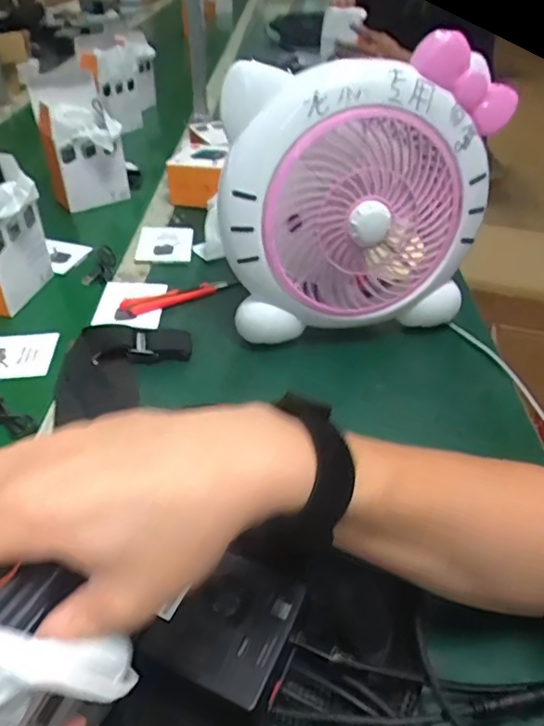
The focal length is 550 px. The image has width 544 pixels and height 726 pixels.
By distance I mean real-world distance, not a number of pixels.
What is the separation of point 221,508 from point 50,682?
81mm

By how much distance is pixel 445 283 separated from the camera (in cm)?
57.7

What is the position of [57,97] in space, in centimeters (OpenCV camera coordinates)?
(-33.5, -41.4, 85.8)

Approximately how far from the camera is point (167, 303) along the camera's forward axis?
24.99 inches

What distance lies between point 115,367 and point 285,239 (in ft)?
0.67

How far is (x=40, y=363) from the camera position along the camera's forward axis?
566 millimetres

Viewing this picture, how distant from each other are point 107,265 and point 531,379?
1.13 metres

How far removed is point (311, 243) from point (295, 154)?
83 mm

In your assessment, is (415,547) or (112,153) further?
(112,153)

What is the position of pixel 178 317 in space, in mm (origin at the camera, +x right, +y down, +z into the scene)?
(-105, -51, 622)

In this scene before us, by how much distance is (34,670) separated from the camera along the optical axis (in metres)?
0.19

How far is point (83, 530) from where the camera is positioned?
0.19 m

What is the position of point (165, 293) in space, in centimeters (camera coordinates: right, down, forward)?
(-12.7, -8.2, 65.6)

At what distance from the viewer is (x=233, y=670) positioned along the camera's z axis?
28.0cm

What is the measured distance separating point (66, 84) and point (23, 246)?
1.247 feet

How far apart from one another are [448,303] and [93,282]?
1.410 feet

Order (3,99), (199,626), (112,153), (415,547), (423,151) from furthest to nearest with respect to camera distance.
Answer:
(3,99) > (112,153) > (423,151) > (199,626) > (415,547)

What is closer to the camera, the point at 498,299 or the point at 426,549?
the point at 426,549

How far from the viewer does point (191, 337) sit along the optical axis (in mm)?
592

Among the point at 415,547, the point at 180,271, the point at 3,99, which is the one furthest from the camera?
the point at 3,99

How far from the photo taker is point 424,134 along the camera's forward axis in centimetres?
49.7

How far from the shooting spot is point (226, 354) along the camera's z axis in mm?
570

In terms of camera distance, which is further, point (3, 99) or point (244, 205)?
point (3, 99)
